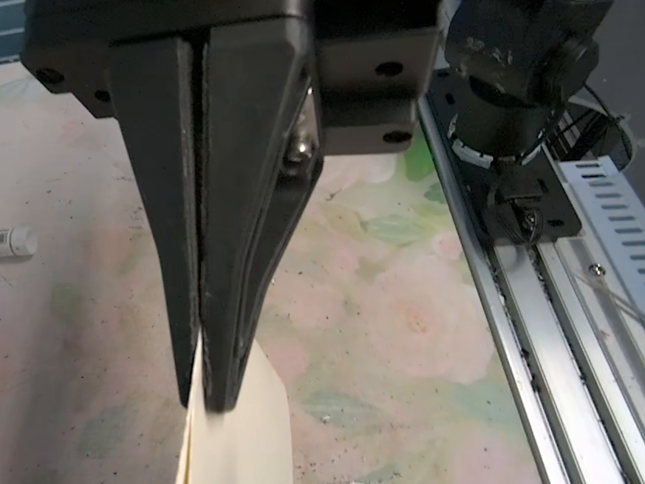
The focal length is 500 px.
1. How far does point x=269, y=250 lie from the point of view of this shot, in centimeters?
13.7 centimeters
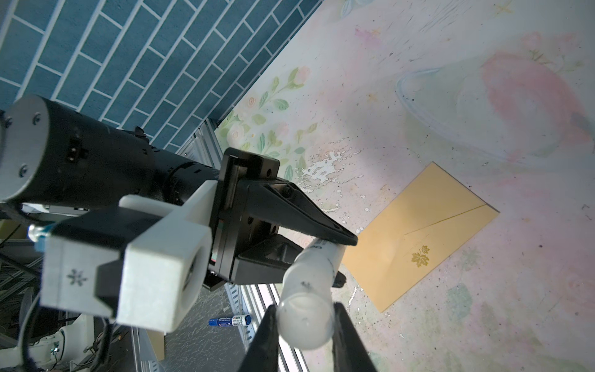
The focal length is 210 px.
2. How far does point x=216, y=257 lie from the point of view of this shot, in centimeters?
15.1 centimeters
